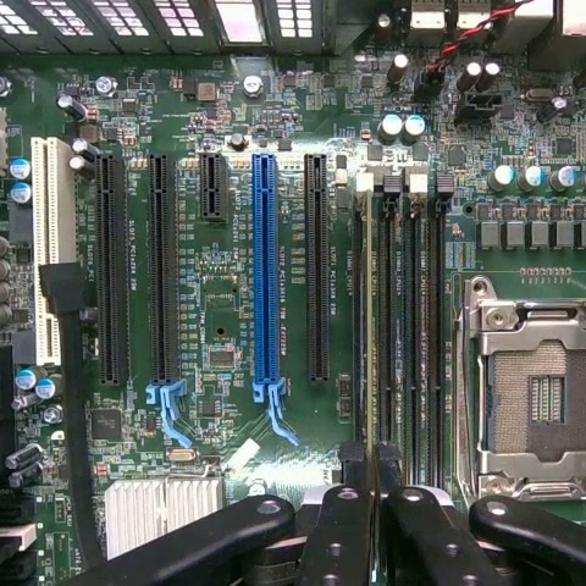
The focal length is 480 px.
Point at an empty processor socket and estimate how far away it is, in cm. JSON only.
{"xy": [549, 396], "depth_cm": 20.0}
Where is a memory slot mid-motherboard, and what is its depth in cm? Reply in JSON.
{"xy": [226, 263], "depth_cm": 19.6}
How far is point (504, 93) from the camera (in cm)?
19.8
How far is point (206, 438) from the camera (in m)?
0.197
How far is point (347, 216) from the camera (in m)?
0.197
